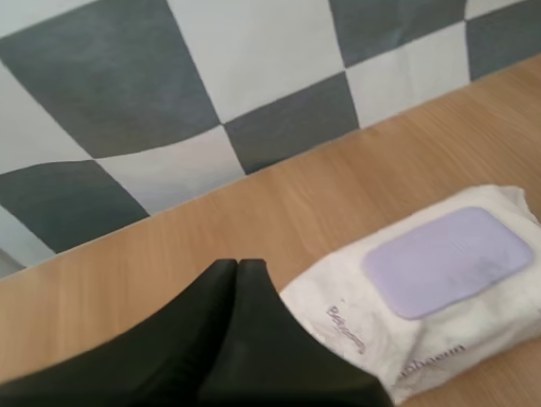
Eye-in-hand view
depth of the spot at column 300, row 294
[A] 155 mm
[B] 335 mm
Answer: B
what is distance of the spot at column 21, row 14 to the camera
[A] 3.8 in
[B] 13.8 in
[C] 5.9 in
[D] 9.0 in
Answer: B
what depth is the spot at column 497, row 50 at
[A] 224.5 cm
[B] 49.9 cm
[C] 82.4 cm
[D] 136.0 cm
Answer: B
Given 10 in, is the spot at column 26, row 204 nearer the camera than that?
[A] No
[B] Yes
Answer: A
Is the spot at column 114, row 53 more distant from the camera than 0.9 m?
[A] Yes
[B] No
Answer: B
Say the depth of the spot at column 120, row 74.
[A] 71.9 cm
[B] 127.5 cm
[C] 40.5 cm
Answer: C
